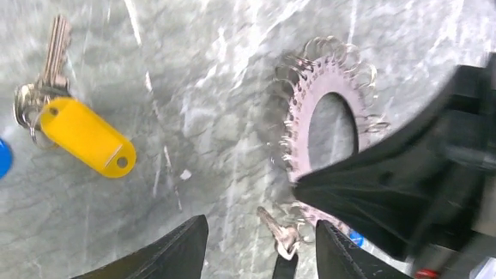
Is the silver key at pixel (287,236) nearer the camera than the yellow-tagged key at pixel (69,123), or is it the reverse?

The yellow-tagged key

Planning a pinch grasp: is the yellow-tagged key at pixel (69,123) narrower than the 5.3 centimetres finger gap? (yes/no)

Yes

